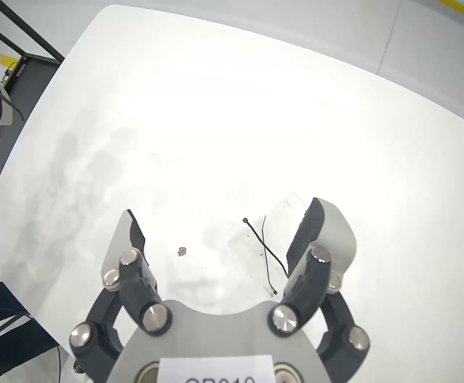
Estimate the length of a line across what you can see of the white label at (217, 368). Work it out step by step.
Physical size ≈ 3.2 cm
Opposite edges: (158, 368), (273, 368)
Size in pixels = 273 − 158 = 115 px
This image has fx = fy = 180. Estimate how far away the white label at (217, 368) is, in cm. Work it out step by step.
Depth = focal length × physical size ÷ size in pixels = 180 × 3.2 ÷ 115 = 5.0 cm
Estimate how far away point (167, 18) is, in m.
0.30
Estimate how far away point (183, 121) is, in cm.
26.7
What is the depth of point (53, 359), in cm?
61.1
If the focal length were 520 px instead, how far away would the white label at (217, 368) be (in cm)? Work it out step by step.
Depth = focal length × physical size ÷ size in pixels = 520 × 3.2 ÷ 115 = 14.5 cm
